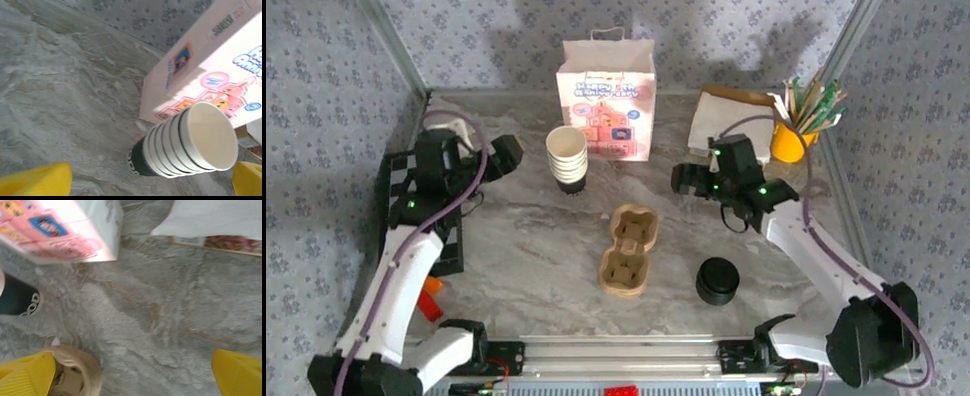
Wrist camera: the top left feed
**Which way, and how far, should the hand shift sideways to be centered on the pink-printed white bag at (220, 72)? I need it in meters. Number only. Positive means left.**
-0.106

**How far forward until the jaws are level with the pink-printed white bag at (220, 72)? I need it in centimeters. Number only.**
20.3

